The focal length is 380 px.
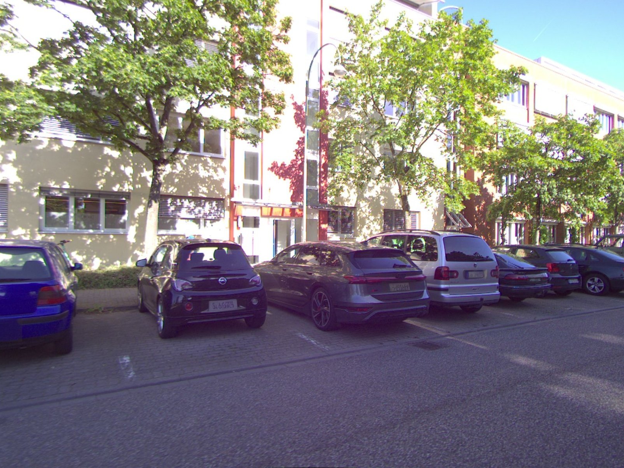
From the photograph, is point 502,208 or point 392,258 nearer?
point 392,258

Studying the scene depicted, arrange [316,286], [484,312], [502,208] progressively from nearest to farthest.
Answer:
[316,286]
[484,312]
[502,208]

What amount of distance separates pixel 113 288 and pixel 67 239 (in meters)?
5.60

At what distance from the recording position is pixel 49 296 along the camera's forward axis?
464 centimetres

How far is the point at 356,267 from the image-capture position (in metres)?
6.12

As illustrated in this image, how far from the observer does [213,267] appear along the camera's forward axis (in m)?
5.99

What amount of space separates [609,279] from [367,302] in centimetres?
962

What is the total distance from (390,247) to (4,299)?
5548 mm

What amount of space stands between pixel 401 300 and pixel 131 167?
13.2 meters

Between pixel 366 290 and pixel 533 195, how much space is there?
20841 millimetres

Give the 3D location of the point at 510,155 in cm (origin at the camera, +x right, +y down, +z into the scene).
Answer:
(1091, -415, 2109)

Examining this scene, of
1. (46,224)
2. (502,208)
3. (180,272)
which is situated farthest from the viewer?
(502,208)

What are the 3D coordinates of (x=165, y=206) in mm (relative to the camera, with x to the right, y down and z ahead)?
(-6191, -1090, 16230)

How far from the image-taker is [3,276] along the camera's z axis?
14.8 ft

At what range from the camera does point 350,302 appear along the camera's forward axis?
578 cm

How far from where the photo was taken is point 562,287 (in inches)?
455

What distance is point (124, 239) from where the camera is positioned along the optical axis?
50.1 ft

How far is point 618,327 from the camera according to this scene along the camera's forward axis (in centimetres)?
698

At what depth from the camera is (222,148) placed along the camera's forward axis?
17508 mm

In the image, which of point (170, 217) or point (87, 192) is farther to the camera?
point (170, 217)

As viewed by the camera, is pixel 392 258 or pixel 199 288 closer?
pixel 199 288

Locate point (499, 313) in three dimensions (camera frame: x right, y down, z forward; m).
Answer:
(4.03, 1.64, 8.24)

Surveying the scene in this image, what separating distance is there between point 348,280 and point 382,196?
657 inches
